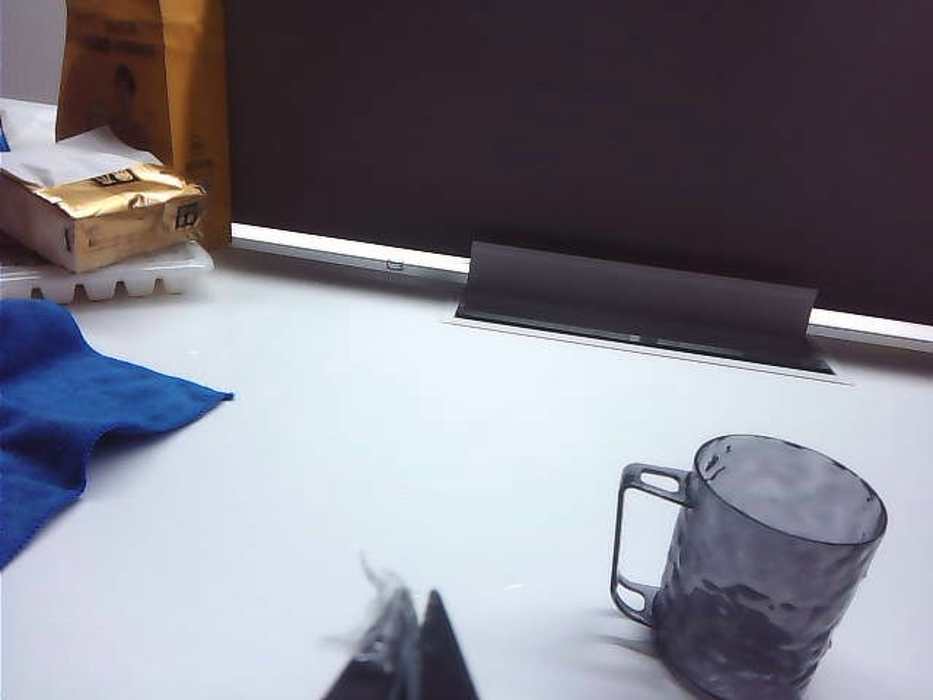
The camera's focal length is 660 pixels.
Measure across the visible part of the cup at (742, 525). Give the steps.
Physical size ≈ 11.7 cm
Opposite edges: (670, 670), (785, 441)
Apparent size = √((785 - 670)² + (670 - 441)²) = 256 px
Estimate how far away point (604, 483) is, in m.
0.433
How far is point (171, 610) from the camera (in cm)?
30.4
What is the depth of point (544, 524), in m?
0.388
